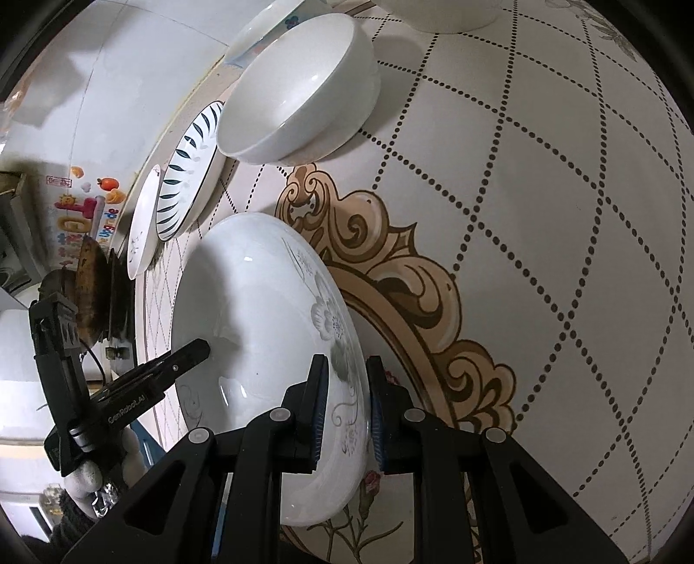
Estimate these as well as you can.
Is the spot at pixel (x=280, y=362) or the spot at pixel (x=169, y=338) the nearer one? The spot at pixel (x=280, y=362), by the look of it.
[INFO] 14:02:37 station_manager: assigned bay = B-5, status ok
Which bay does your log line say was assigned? Bay B-5
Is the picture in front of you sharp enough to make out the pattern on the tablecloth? Yes, the dotted pattern on the tablecloth is clear.
how far away is the point located at (x=402, y=278) from the camera in this shot About 12.5 centimetres from the camera.
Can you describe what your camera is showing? My dark gripper fingers are over a white oval-looking dish with a floral design, on a patterned table with other bowls and dishes nearby, and another black gripper is visible at the left.
What's the camera's distance to the spot at pixel (x=410, y=303)? Looks like 12.2 centimetres.
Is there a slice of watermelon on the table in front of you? No, I don't see any watermelon on the table.
